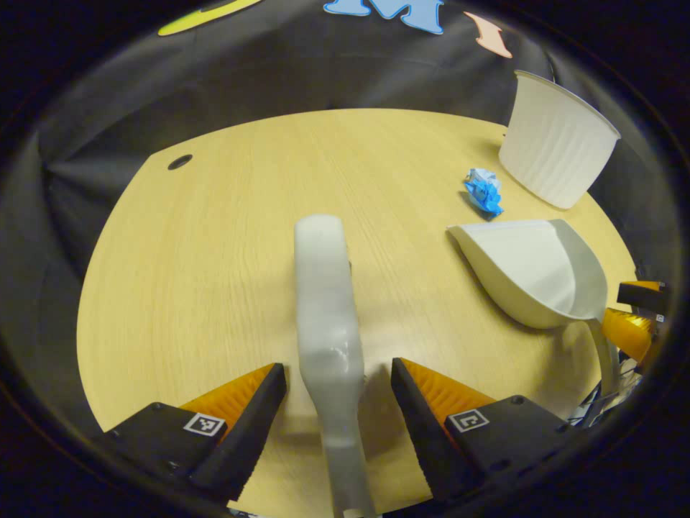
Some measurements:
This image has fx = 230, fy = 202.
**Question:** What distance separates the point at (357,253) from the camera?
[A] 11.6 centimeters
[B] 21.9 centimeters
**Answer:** B

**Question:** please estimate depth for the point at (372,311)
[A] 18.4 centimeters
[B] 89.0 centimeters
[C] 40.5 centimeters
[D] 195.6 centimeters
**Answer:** A

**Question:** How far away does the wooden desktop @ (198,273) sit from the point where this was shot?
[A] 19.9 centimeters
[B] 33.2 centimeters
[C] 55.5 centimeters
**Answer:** A

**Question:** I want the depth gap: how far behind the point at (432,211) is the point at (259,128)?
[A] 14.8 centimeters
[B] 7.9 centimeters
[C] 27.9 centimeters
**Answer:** A

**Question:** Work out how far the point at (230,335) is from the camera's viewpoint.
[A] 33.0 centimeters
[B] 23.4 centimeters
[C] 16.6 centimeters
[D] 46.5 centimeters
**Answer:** C

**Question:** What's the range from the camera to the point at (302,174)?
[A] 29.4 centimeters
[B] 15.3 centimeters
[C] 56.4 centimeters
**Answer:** A

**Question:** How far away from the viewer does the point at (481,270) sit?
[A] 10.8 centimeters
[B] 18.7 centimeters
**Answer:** B

